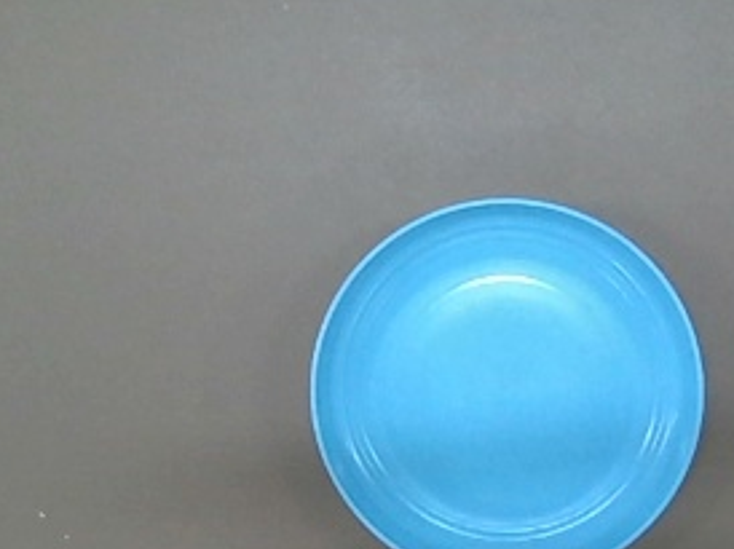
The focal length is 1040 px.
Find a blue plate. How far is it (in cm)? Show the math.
Pixel: (507, 403)
Endpoints: (332, 305), (682, 479)
Size in pixels = √((682 - 332)² + (479 - 305)²) = 391 px
True size ≈ 19.8 cm
Depth = focal length · true size / size in pixels = 1040 · 19.8 / 391 = 52.7 cm
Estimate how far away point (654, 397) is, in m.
0.533
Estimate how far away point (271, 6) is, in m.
0.529
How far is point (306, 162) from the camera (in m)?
0.538
